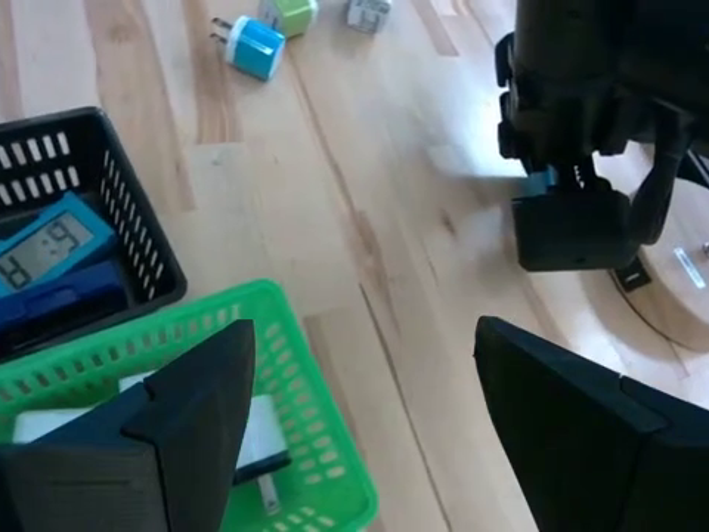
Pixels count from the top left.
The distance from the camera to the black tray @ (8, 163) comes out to twenty-three centimetres.
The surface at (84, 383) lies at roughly twenty-one centimetres from the camera.
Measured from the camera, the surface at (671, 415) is seven centimetres away.
